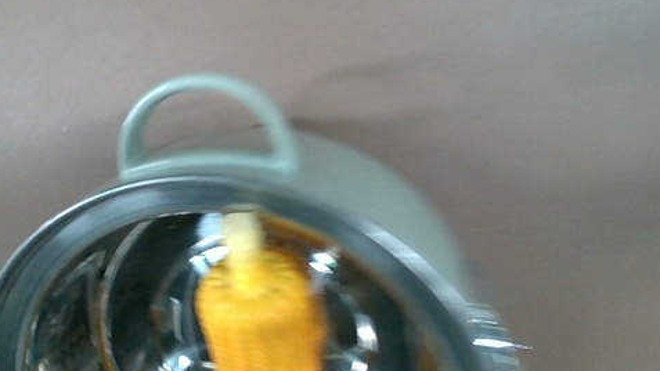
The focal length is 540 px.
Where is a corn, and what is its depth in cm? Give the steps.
Pixel: (262, 316)
Edge pixels: (216, 366), (325, 335)
Apparent size = √((325 - 216)² + (366 - 335)²) = 113 px
True size ≈ 5.6 cm
Depth = focal length × true size / apparent size = 540 × 5.6 / 113 = 26.8 cm
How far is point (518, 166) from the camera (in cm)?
31.0
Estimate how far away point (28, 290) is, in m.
0.239
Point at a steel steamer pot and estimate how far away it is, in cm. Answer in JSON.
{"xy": [89, 316], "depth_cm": 30.5}
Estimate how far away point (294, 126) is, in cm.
32.8
